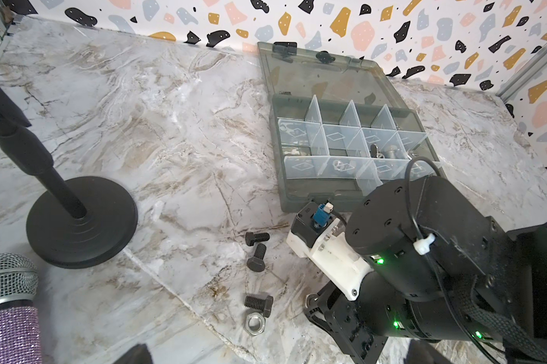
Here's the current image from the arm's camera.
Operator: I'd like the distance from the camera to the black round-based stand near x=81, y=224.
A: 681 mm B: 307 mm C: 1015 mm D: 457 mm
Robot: B
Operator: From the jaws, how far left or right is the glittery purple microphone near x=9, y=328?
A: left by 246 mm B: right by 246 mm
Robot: A
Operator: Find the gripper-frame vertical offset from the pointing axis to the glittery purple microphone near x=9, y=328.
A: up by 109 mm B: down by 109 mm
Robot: B
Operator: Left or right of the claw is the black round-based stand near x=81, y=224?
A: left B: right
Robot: A
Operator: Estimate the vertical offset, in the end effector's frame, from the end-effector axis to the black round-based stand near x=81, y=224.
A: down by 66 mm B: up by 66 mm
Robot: A
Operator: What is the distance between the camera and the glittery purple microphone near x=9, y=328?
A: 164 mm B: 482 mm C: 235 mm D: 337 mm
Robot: C
